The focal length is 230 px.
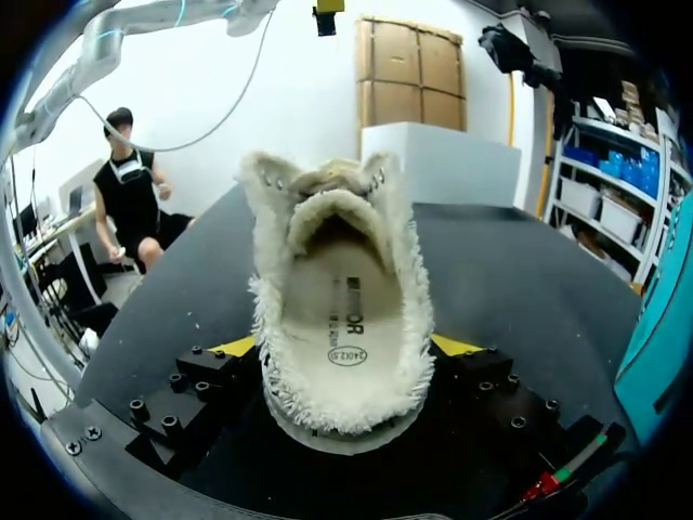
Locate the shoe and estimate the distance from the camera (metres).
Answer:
(337, 326), 0.107 metres

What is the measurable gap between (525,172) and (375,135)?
186.8cm

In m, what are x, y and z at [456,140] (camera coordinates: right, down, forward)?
(0.195, -0.208, 0.338)

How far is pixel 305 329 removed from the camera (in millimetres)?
105

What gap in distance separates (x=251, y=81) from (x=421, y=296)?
1.699m

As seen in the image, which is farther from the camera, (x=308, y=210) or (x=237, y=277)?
(x=237, y=277)

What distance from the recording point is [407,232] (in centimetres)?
9.5

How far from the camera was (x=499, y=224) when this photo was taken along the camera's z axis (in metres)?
0.316

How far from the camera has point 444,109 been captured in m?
1.273

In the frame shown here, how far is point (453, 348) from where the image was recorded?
0.294ft

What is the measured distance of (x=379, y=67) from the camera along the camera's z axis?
1.098m

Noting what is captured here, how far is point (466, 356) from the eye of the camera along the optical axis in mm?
76

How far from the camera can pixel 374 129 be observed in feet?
1.656

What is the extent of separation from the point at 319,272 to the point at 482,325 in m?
0.117

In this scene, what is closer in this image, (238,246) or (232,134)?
(238,246)

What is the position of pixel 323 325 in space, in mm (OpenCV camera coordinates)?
(-11, 33, 108)

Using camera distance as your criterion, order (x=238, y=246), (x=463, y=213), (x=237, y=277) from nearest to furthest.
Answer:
(x=237, y=277), (x=238, y=246), (x=463, y=213)
